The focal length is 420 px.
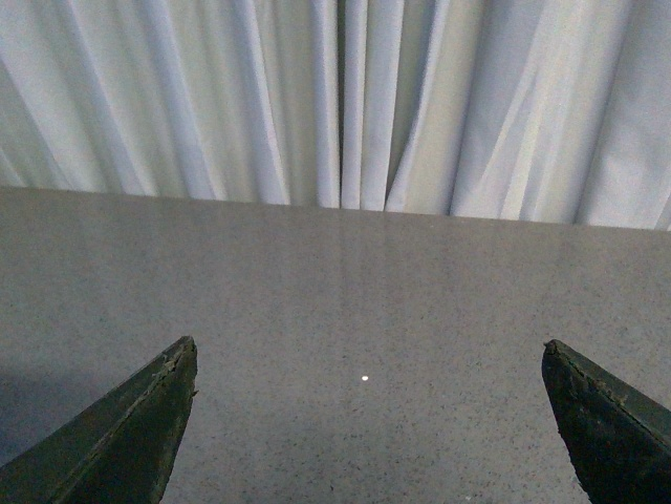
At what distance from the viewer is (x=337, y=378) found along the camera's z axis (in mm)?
392

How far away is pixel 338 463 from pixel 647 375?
0.296 metres

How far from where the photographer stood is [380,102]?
1.863 ft

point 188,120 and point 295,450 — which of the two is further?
point 188,120

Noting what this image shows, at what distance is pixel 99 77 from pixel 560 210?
2.447 feet

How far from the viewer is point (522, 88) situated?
1.668 feet

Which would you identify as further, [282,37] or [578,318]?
[282,37]

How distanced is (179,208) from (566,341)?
614mm

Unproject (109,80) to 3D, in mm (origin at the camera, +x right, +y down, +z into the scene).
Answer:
(-358, -280, 655)

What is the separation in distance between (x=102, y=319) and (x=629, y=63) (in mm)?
692

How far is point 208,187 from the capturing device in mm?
738

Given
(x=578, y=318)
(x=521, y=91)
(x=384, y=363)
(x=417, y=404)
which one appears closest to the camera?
(x=417, y=404)

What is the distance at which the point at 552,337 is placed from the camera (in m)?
0.426

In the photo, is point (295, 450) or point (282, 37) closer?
point (295, 450)

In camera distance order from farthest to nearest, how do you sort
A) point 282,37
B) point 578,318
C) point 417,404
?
point 282,37
point 578,318
point 417,404

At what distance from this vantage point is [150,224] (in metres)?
0.676

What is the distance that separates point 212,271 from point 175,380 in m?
0.486

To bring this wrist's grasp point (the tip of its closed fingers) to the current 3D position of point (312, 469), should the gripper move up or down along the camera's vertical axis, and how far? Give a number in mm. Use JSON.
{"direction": "down", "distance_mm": 140}

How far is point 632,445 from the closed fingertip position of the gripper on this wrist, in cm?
5.3

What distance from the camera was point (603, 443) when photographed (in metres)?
0.079

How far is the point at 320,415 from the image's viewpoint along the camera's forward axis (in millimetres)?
359

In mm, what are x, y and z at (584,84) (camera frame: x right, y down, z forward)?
(320, -222, 532)

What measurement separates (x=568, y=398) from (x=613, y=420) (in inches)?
0.49

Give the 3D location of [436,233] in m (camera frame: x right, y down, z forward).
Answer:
(0.148, -0.034, 0.615)

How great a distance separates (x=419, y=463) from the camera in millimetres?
319

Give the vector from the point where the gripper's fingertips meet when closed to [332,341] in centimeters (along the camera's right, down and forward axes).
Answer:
(-1.1, 6.5, 33.4)

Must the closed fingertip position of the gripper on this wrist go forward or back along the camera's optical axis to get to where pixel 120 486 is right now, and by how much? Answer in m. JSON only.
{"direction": "back", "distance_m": 0.030}
